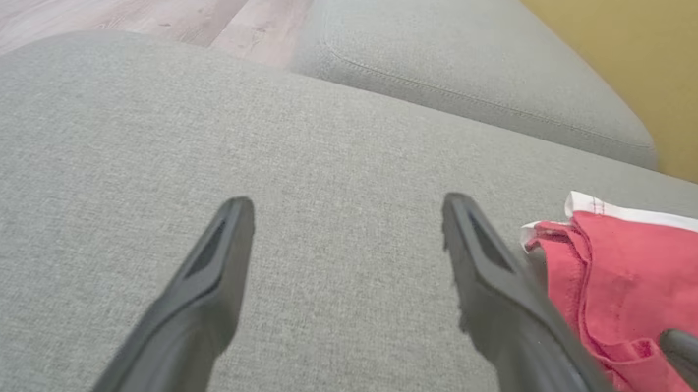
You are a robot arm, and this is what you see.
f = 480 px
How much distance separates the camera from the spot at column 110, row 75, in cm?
37.0 centimeters
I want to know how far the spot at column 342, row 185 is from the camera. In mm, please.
316 millimeters
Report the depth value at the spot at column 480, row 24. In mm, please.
850 millimeters
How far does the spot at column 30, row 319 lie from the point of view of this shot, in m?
0.196 meters
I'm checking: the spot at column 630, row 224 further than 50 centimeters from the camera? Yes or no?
no
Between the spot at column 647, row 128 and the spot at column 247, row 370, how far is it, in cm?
84.0 centimeters
